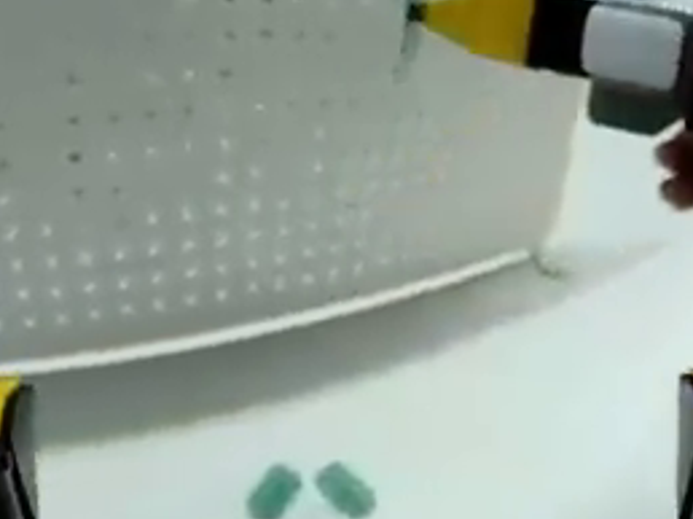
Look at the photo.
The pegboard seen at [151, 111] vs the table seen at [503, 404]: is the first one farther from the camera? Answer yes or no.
no
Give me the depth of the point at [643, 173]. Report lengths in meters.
approximately 0.910 m
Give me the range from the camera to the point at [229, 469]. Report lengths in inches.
approximately 14.5 in
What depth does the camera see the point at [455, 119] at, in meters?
approximately 0.480 m
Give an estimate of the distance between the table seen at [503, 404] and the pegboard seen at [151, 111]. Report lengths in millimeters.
approximately 344 mm
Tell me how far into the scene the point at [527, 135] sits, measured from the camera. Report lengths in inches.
approximately 21.4 in
